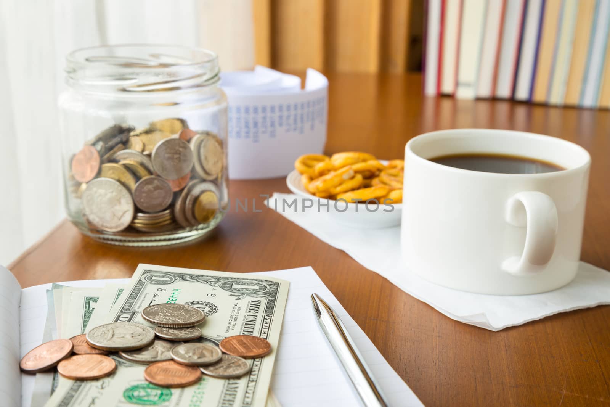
Seen from the camera, the glass jar at [145, 144] lies at a depth of 0.42 meters.
Of the pile of coin at [149, 349] and the point at [119, 70], the one with the larger depth is the point at [119, 70].
The distance between the lens and the white coffee cup is 0.36 meters.
